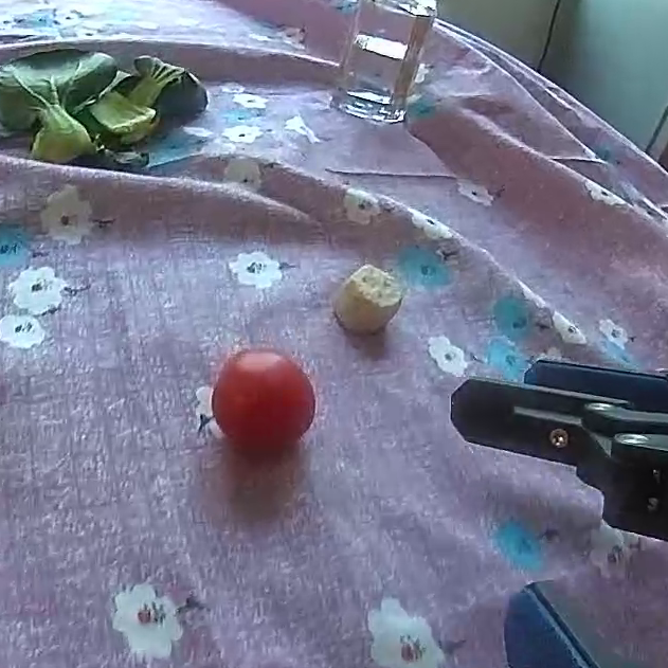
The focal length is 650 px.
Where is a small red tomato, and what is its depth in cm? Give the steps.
Position in the image: (264, 397)
Endpoints: (217, 380), (309, 426)
Apparent size = sqrt((309 - 217)^2 + (426 - 380)^2) = 103 px
Real size ≈ 3.2 cm
Distance from the camera = focal length * real size / apparent size = 650 * 3.2 / 103 = 20.2 cm
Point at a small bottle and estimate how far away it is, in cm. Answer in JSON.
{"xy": [393, 15], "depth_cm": 35.8}
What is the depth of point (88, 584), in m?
0.174
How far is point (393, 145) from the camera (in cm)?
38.5
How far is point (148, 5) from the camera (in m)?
0.522
